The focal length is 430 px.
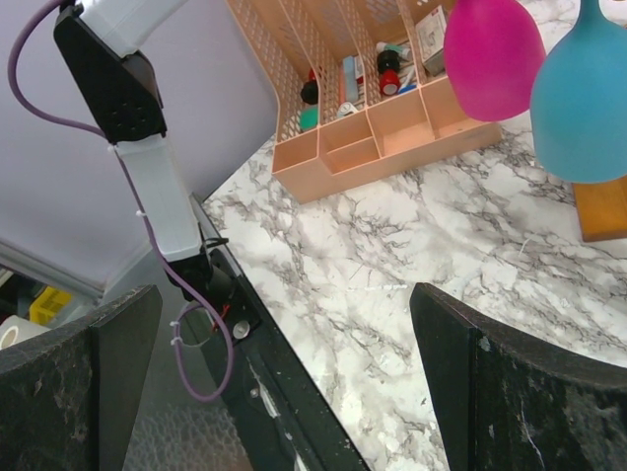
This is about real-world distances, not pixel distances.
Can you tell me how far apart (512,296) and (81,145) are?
718 millimetres

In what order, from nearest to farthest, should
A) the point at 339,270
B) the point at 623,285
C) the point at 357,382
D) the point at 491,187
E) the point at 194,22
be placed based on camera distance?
the point at 623,285 < the point at 357,382 < the point at 491,187 < the point at 339,270 < the point at 194,22

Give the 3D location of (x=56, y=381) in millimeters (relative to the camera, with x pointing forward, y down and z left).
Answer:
(84, 30, 52)

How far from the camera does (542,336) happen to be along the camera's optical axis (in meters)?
0.450

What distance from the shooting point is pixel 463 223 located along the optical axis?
1.840 ft

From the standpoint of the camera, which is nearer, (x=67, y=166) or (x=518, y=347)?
(x=518, y=347)

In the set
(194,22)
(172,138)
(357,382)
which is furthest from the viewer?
(172,138)

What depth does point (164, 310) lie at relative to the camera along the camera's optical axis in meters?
0.766

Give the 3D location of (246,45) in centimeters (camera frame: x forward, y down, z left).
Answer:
(79.4, -35.4, 12.5)

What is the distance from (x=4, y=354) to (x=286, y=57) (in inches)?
31.72

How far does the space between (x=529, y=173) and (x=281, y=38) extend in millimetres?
495

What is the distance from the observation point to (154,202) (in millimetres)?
517

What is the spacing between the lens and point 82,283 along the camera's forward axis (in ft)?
2.820

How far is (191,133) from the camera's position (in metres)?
0.836

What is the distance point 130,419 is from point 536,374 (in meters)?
0.107

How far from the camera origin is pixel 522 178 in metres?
0.552

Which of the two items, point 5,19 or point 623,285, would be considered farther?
point 5,19

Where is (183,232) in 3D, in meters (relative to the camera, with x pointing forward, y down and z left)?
(0.561, -0.004, 0.172)

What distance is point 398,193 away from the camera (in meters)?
0.639

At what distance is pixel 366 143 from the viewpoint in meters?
0.645

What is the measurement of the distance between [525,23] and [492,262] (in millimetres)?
269

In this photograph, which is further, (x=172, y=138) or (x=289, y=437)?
(x=172, y=138)

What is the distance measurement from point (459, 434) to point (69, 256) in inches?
35.38
